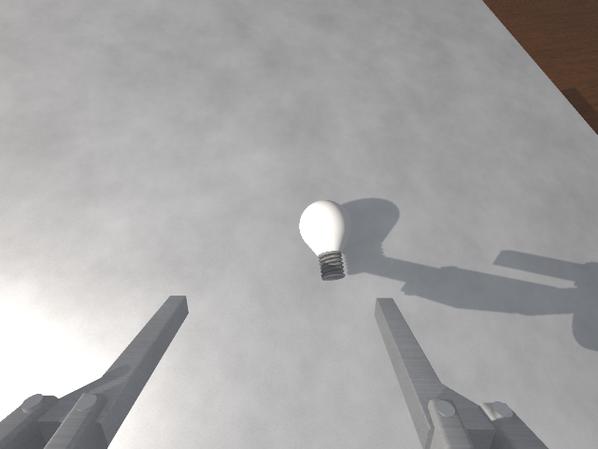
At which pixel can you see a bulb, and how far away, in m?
[326,235], 0.193 m

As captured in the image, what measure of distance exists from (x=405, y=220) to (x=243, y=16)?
28.5cm

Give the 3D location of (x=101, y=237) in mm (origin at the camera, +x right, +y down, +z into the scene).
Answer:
(-142, 9, 206)

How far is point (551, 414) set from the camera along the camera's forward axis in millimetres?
198

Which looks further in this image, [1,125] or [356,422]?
[1,125]

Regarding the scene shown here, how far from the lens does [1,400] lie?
0.163 m

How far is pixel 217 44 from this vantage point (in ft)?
0.974

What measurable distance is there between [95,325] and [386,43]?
389 millimetres

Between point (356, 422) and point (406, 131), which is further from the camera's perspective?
point (406, 131)

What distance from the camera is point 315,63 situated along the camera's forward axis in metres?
0.304

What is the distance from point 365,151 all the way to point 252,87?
0.416 feet

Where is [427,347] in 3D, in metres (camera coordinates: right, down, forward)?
(0.092, 0.088, 0.205)

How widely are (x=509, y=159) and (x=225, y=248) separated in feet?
0.942

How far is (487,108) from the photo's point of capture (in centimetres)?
31.0

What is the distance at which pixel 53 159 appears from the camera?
225 mm

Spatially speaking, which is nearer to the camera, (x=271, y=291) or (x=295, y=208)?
(x=271, y=291)

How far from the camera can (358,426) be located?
0.592 feet

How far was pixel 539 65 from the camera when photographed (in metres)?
1.680
